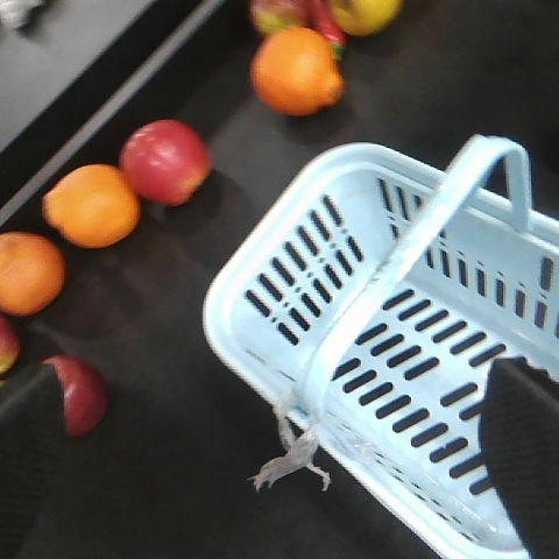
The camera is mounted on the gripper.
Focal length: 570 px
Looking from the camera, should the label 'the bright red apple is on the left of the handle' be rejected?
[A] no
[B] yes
A
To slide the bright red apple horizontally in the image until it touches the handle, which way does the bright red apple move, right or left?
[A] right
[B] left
A
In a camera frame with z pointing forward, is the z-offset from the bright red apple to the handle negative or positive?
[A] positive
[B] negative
B
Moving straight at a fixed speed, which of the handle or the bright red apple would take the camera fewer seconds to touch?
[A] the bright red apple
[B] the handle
B
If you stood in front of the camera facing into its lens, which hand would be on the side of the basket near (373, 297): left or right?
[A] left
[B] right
A
